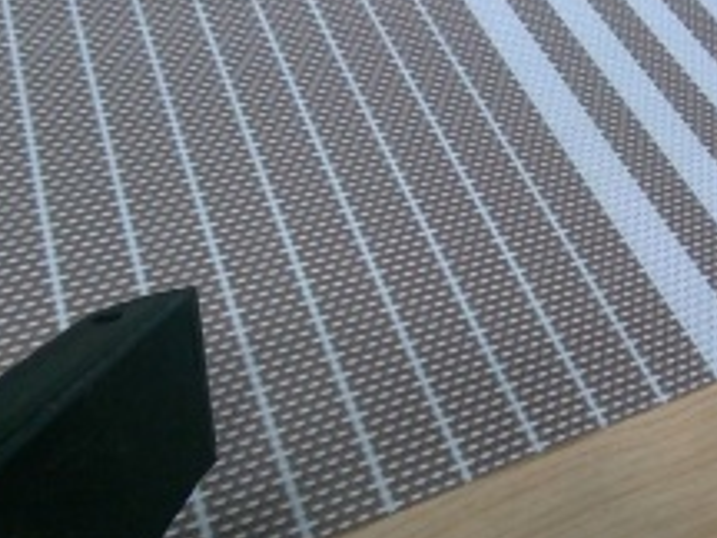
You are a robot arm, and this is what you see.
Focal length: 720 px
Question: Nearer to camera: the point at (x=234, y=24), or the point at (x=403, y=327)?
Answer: The point at (x=403, y=327)

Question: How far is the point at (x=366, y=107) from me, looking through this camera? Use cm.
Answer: 16.1 centimeters

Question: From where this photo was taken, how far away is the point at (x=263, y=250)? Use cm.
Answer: 13.7 centimeters

